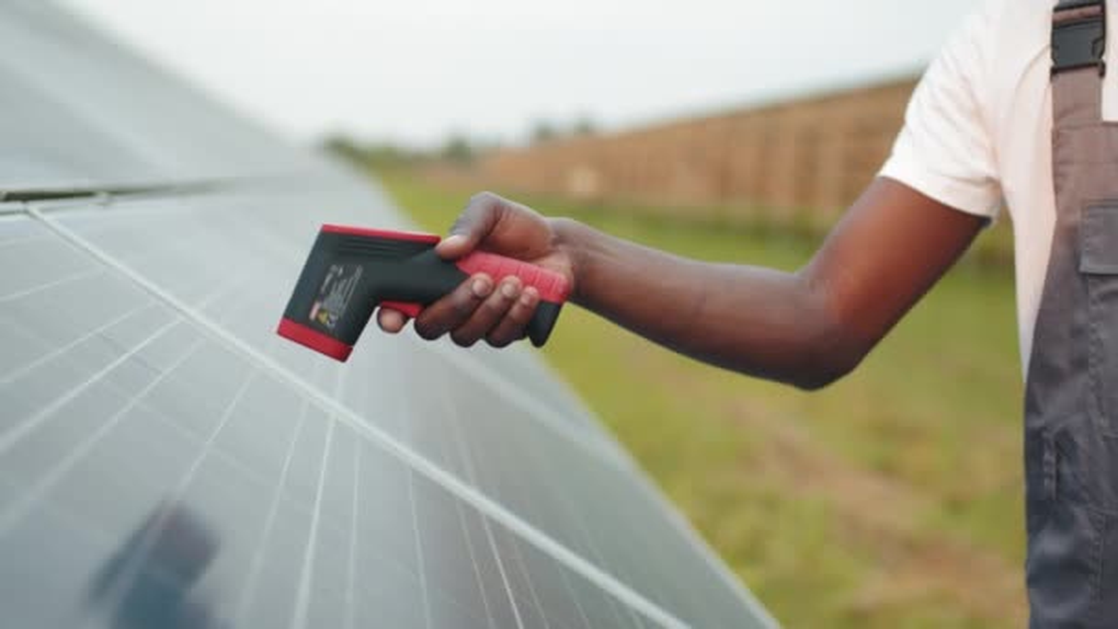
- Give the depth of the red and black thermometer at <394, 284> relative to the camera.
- 88.9 centimetres
